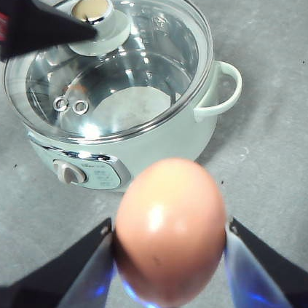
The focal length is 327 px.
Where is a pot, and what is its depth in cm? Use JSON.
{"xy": [172, 142], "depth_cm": 35.3}
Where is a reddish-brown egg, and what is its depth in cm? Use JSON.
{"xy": [170, 233], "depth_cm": 10.6}
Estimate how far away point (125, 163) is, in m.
0.350
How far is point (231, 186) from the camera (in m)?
0.426
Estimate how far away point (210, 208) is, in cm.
11.5
